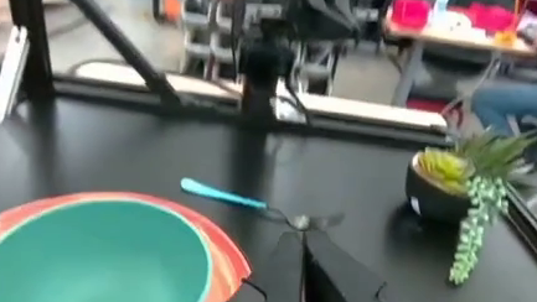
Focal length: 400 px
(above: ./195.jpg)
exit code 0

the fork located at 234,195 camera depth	471mm
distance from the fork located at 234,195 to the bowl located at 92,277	199mm
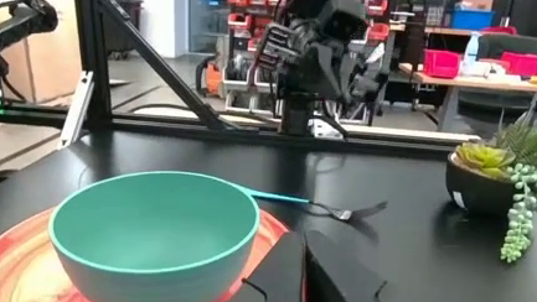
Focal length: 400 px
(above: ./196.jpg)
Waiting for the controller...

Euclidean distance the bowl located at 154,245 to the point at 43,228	113mm
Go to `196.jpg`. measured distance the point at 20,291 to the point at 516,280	422mm
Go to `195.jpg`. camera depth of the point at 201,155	550mm
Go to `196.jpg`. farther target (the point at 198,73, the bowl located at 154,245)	the point at 198,73
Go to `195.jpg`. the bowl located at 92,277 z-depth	304mm
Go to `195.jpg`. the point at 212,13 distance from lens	2056mm
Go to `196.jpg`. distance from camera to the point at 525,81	2135mm
